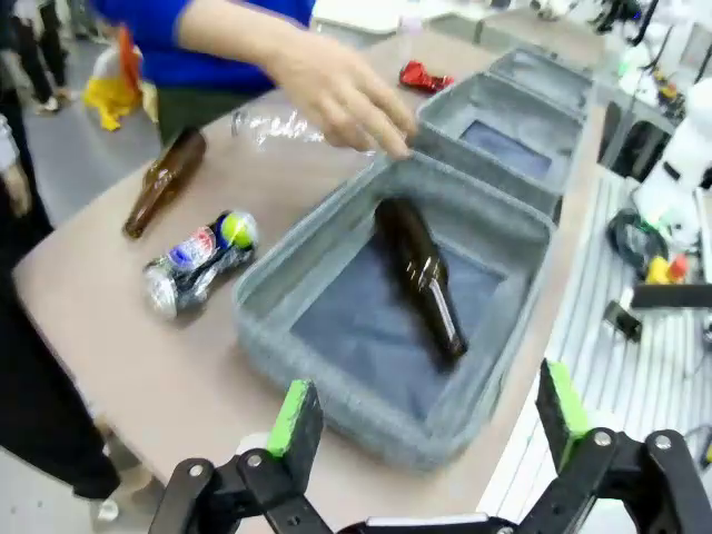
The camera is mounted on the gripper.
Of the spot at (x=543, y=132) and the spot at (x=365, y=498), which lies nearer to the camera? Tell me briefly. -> Closer: the spot at (x=365, y=498)
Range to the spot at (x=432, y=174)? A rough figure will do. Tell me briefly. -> Around 46 centimeters.
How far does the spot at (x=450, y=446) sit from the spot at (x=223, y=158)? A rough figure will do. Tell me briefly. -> 49 centimeters or so.
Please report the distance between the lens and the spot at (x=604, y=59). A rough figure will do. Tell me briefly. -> The camera is 181 centimeters from the spot at (x=604, y=59).
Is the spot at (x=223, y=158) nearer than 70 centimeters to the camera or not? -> yes
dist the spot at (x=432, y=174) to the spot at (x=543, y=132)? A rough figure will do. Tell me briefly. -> My estimate is 34 centimeters.
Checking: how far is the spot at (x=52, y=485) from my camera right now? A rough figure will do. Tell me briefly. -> Approximately 96 centimeters.
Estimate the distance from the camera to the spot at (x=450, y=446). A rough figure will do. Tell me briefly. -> Estimated at 27 centimeters.
